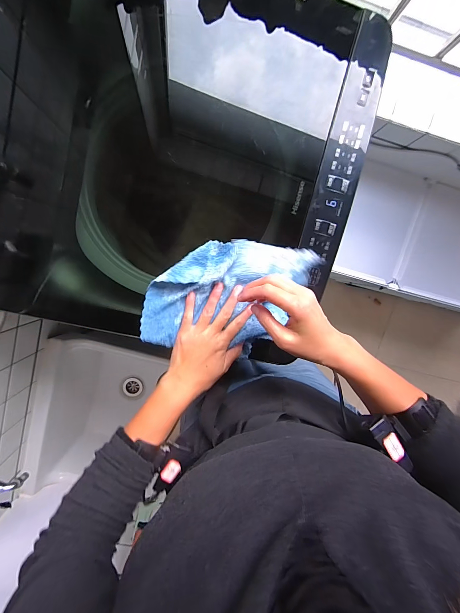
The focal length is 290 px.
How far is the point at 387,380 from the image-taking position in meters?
0.352

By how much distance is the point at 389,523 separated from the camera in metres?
0.202

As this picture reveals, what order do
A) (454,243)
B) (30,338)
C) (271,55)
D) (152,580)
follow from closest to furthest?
1. (152,580)
2. (30,338)
3. (454,243)
4. (271,55)

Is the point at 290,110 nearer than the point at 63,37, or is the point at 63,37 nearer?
the point at 63,37

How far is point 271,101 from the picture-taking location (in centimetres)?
135.5

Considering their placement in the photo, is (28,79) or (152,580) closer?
(152,580)

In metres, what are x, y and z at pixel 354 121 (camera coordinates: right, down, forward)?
(0.186, -0.276, 0.428)

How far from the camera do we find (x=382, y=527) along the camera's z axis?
0.650ft

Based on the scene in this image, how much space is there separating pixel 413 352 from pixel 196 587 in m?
1.596

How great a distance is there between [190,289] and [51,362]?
0.652 meters

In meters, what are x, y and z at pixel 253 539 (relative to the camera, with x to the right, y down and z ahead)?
(0.017, 0.167, 0.205)

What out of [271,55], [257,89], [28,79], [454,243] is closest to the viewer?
[28,79]

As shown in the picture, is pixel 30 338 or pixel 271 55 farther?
pixel 271 55

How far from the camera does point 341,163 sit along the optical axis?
0.437 m

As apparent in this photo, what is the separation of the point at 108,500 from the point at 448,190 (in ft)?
3.682

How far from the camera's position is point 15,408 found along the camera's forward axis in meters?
0.766

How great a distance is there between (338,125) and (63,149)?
73.3cm

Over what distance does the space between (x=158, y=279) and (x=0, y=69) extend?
48.2 cm

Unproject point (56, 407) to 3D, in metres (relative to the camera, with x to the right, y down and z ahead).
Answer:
(-0.546, 0.319, 0.903)

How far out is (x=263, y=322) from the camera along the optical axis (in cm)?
34.5

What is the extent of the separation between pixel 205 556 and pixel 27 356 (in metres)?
0.768

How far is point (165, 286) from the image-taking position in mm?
435

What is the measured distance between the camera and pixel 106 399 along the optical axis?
3.847 ft
